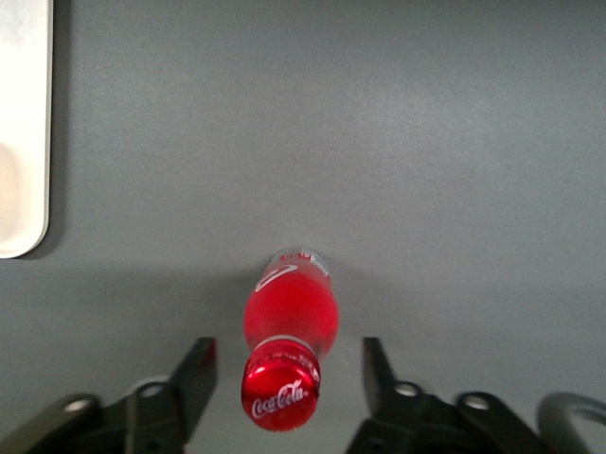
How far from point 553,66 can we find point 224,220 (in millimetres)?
292

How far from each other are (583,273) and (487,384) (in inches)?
4.86

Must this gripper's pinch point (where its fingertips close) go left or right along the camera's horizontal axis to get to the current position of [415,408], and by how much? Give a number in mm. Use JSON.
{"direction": "right", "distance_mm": 38}

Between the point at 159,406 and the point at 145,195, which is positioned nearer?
the point at 159,406

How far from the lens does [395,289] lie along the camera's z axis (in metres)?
0.30

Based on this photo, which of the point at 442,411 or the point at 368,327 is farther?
the point at 368,327

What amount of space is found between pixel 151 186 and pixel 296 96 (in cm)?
13.7

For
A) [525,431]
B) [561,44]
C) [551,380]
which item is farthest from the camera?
[551,380]

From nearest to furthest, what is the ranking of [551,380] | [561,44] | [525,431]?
[525,431]
[561,44]
[551,380]

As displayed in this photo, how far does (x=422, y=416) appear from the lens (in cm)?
9.2

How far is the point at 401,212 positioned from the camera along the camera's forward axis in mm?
297

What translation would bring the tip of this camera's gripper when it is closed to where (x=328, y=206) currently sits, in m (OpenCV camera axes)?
(0.027, -0.070, 0.141)

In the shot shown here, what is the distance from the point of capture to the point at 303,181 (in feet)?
0.97

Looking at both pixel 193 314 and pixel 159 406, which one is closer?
pixel 159 406

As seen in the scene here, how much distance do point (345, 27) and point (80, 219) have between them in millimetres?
262

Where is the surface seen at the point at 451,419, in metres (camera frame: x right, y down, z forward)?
(0.039, 0.051, 0.097)

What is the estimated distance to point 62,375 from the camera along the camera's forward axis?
30.3cm

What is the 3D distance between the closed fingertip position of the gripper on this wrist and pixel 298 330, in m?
0.01

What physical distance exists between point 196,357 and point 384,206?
20.6 centimetres

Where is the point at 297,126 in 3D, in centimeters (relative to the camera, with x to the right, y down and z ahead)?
(-0.8, -8.1, 29.2)

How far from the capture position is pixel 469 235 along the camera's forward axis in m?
0.30

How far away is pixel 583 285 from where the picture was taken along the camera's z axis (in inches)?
11.94

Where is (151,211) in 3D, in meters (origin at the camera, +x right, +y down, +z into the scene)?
(-0.126, -0.013, 0.294)

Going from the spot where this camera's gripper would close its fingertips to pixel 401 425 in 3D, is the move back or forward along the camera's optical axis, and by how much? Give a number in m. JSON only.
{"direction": "back", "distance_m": 0.070}

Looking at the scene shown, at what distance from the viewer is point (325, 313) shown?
182 millimetres

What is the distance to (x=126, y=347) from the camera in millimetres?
302

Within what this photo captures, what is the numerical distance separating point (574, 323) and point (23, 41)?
1.646 ft
